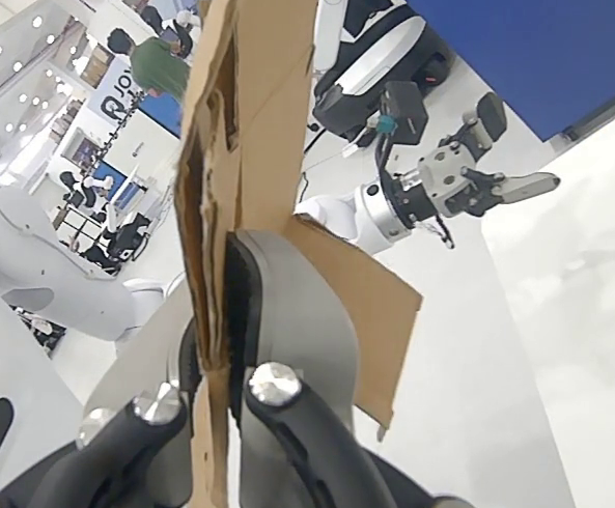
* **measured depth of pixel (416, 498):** 0.08 metres
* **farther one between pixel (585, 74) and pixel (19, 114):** pixel (19, 114)
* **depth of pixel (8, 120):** 5.57 metres
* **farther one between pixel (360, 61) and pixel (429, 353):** pixel (360, 61)
